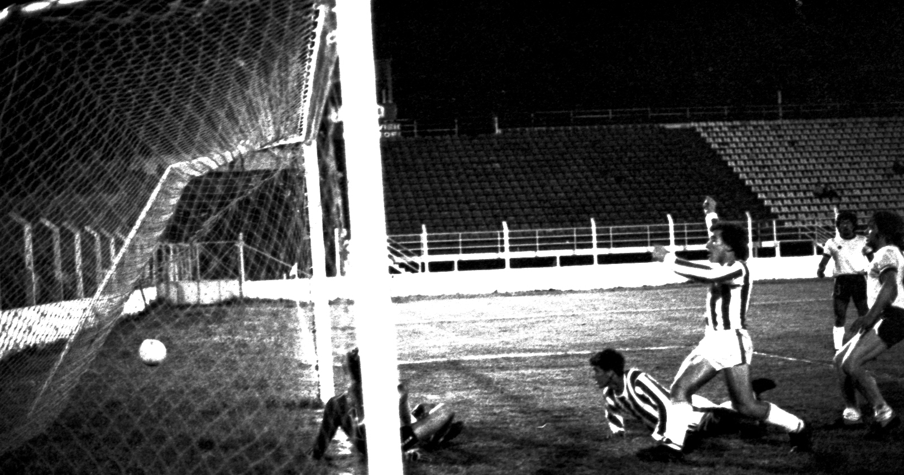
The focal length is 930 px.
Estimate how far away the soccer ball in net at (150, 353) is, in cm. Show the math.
Opposite edges: (138, 352), (166, 352)
Real size ≈ 26.7 cm
Size in the image = 166 − 138 = 28 px
Distance = focal length × real size / size in the image = 930 × 26.7 / 28 = 886.8 cm
